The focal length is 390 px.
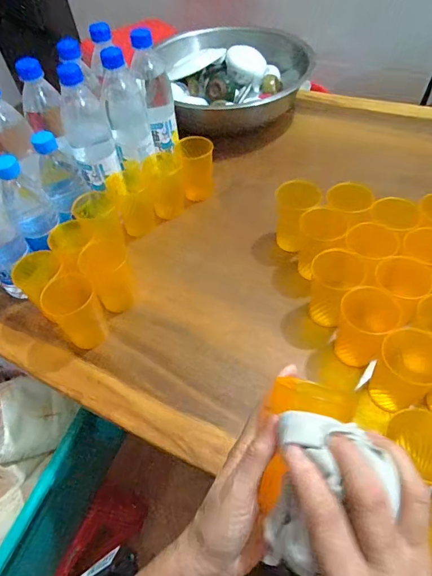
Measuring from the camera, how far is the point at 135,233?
667 millimetres

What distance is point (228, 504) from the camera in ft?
0.899

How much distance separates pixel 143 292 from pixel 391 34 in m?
1.241

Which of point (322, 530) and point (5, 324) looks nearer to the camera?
point (322, 530)

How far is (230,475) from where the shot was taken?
286mm

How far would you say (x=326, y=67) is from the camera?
138.4 centimetres

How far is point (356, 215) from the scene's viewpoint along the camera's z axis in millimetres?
533

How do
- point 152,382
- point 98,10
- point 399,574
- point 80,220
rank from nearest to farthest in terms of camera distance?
point 399,574 < point 152,382 < point 80,220 < point 98,10

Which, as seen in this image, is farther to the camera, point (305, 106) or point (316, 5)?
point (316, 5)

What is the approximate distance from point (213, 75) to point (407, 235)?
55.6 centimetres

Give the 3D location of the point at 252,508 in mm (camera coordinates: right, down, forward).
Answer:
(26, 155, 277)

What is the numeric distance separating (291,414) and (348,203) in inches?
14.23

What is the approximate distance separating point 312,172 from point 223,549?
0.763 m

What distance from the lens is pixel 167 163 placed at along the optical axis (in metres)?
0.670

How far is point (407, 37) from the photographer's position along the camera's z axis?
4.050 feet

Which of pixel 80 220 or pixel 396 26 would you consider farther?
pixel 396 26

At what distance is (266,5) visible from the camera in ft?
4.496

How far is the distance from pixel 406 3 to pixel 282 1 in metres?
0.395

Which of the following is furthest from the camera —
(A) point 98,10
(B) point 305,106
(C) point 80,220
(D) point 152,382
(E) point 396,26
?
(A) point 98,10

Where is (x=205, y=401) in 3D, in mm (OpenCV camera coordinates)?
(-13, 137, 475)

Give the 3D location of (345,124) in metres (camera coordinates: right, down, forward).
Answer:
(0.267, -0.337, 0.810)

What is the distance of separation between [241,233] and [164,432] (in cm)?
34.9

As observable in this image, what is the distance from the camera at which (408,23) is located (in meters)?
1.218
